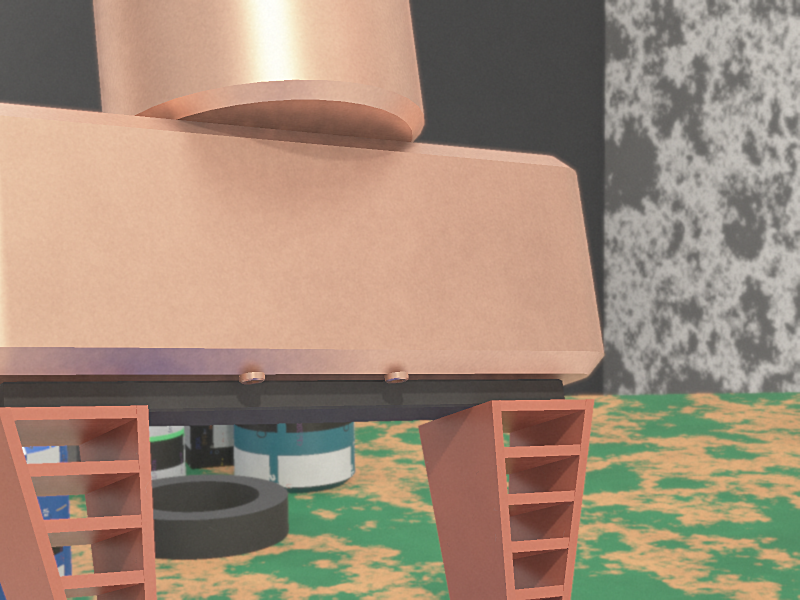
Could you tell me how far apart point x=474, y=194 and point x=135, y=172 really are?
8.1 cm

Does the gap between the lens and point x=429, y=443 exceed 55 cm?
no

Camera-to-point x=135, y=172 range?
30.3 cm

Do you think point x=210, y=317 or point x=156, y=480 is closer to the camera?
point x=210, y=317

Measure the straight-line distance from point x=156, y=480 to point x=428, y=81.
349.1 cm

At what distance from the camera does point x=49, y=109 appear?
30.1 cm

